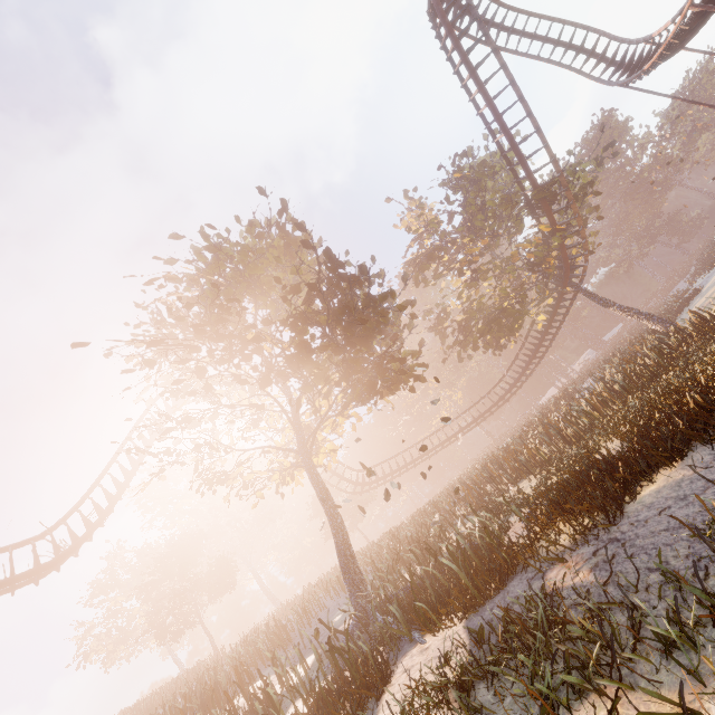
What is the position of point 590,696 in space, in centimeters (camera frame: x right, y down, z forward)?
(186, 270, 285)

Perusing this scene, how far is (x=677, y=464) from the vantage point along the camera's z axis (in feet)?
18.1

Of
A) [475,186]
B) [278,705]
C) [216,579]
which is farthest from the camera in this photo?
[216,579]

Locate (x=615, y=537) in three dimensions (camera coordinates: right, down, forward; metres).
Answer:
(3.52, 2.46, 4.88)

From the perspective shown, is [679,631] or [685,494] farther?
[685,494]

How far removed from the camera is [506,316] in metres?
24.4

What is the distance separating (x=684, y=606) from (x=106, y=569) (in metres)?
62.4

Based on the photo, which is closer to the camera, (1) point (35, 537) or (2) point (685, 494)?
(2) point (685, 494)

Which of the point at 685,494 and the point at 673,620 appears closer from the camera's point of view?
the point at 673,620

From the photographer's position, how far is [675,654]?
262 cm

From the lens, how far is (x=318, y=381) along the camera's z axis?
12000 millimetres

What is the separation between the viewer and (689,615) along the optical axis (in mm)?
2834

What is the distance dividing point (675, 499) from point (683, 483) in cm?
42

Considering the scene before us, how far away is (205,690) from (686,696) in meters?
15.5

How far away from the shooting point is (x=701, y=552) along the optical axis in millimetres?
3367

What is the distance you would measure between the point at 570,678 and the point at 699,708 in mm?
833

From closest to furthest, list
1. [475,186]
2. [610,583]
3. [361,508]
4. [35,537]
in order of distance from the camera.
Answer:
1. [610,583]
2. [361,508]
3. [35,537]
4. [475,186]

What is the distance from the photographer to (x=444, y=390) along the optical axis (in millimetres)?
60250

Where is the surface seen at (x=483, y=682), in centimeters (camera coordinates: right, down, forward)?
(133, 344, 379)

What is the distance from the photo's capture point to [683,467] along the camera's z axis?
5250 millimetres

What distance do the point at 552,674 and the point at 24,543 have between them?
22.0m

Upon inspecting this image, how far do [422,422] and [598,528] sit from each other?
186 ft

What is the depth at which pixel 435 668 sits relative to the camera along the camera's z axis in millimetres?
4926
